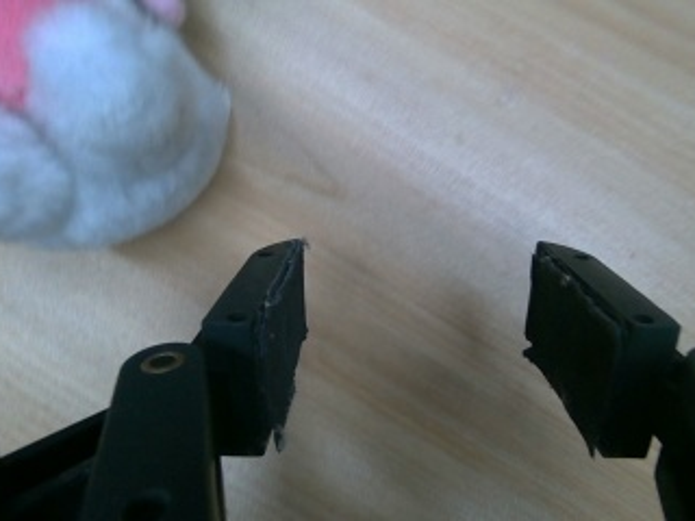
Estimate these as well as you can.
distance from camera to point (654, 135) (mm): 126
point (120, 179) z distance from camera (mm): 89
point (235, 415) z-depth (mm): 72
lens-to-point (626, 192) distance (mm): 124
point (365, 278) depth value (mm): 120
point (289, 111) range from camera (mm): 125
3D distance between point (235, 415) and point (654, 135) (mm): 130
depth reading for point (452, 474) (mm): 114
